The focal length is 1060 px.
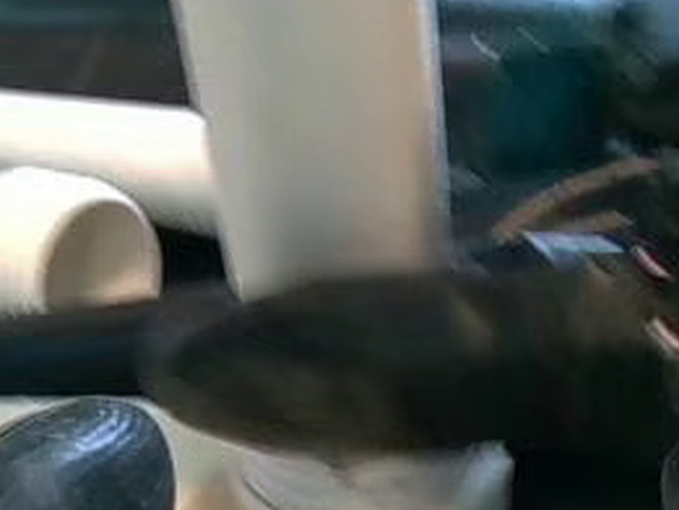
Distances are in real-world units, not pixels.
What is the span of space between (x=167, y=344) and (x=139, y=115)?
0.210 m

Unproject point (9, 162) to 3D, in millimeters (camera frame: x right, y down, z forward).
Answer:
(-110, -30, 357)

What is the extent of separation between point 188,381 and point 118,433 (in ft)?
0.156

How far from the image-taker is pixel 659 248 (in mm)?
148

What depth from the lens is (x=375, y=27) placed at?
0.137 m

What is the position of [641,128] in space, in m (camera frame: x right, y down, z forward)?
(0.044, -0.018, 0.156)

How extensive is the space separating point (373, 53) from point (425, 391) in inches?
1.73

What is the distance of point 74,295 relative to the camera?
0.938ft

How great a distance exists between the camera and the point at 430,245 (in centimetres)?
15.1

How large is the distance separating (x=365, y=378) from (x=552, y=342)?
0.025 m

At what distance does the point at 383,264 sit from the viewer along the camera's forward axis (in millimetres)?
146

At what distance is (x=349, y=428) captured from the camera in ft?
0.445

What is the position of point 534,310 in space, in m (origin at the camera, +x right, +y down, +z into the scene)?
(0.026, 0.008, 0.137)

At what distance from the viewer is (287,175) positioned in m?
0.143

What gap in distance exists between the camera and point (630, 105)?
156 millimetres

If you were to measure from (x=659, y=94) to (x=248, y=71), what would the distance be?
0.193 feet

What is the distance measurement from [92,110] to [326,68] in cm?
22.9

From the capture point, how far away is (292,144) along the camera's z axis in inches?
5.55
